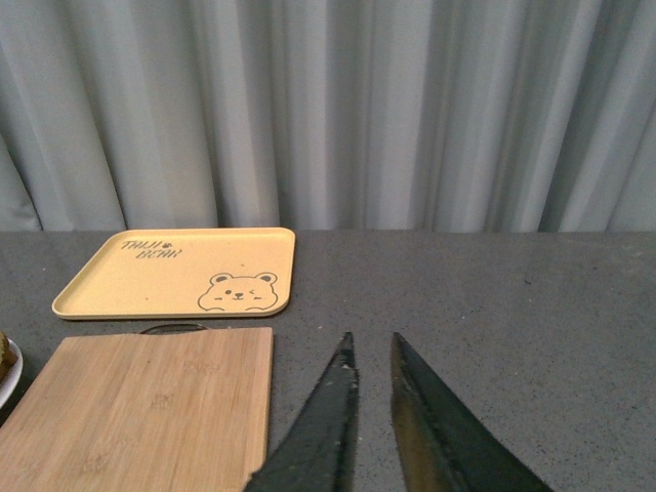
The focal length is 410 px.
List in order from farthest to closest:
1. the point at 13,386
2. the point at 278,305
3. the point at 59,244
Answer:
the point at 59,244, the point at 278,305, the point at 13,386

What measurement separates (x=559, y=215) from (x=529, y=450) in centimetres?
50.1

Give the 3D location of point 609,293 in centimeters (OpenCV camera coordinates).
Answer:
(38.9, 5.9, 56.0)

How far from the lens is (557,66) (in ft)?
1.942

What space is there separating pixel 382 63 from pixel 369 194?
21.6 cm

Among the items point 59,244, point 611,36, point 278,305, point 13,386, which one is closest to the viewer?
point 13,386

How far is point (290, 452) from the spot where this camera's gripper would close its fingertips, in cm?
4.1

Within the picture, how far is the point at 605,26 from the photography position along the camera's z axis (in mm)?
578

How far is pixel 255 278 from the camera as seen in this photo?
1.951 ft

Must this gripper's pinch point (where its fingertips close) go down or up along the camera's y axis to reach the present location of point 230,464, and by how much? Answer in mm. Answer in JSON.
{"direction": "down", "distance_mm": 156}

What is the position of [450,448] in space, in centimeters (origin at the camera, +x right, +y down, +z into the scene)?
(1.9, 3.1, 6.4)

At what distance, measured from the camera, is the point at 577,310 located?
529 millimetres

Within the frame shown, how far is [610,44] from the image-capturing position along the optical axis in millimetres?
588

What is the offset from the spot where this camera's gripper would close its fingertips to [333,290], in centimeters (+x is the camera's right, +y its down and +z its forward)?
(-0.1, 3.3, 47.1)

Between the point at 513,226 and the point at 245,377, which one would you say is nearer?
the point at 245,377

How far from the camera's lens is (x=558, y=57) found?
23.12 inches

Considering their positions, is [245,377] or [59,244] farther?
[59,244]

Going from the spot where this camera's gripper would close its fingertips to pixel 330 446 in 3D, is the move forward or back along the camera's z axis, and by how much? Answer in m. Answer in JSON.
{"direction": "back", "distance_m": 0.036}

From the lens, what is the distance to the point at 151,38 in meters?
0.565

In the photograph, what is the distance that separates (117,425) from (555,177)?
2.409 feet

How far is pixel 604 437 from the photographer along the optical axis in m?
0.370

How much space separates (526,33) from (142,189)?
25.44 inches

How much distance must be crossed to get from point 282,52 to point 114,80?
254 mm

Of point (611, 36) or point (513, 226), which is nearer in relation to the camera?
point (611, 36)

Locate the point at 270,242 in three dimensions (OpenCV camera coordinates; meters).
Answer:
(-0.099, -0.015, 0.694)

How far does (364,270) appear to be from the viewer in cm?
61.8

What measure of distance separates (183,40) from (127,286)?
36.6cm
